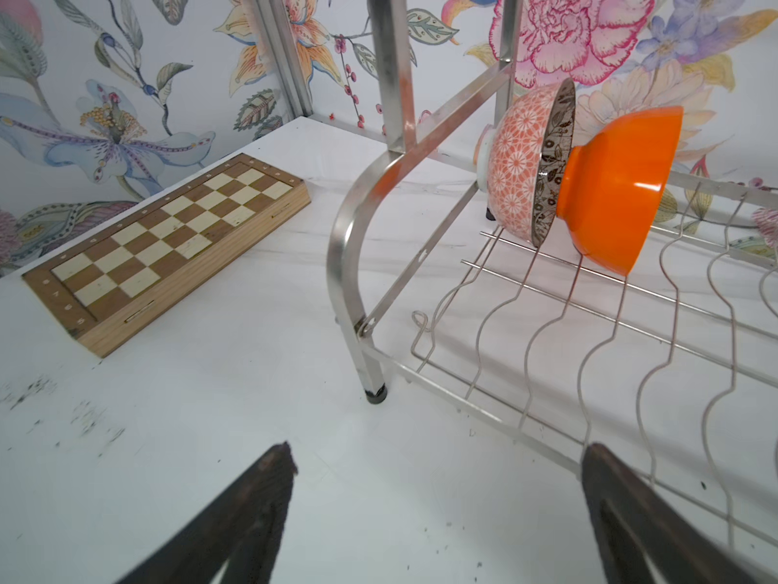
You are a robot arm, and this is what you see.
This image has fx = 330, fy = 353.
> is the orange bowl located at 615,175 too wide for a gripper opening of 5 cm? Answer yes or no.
yes
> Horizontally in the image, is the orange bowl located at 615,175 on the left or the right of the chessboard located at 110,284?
right
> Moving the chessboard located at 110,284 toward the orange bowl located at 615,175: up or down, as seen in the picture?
up
